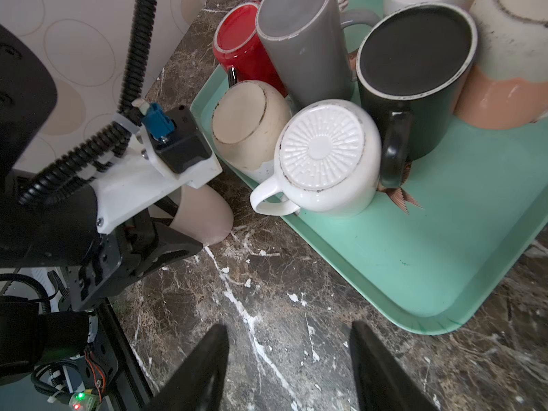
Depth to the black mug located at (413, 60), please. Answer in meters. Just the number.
0.160
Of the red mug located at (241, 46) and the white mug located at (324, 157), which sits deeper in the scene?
red mug
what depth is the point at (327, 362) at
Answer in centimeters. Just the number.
22.8
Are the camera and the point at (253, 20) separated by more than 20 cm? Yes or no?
Yes.
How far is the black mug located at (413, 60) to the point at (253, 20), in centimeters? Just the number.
19.4
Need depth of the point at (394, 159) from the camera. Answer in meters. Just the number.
0.168
